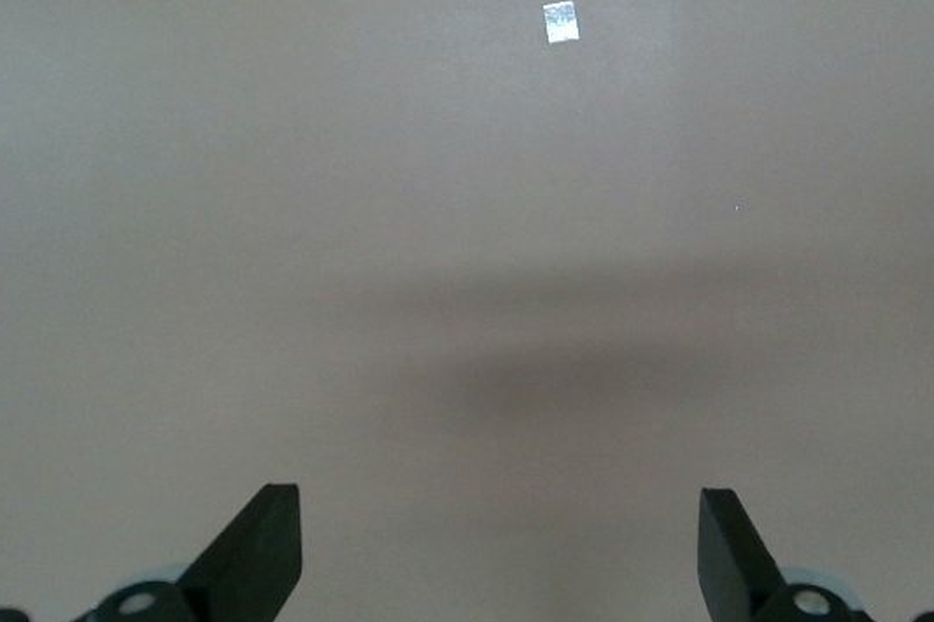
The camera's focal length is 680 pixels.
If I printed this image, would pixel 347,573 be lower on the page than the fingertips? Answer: Yes.
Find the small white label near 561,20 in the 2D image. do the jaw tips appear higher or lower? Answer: In the 2D image, the jaw tips appear lower than the small white label near 561,20.
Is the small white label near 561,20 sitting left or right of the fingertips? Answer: Right, that's it.
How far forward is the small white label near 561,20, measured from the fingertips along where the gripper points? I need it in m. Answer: The small white label near 561,20: 0.394 m.
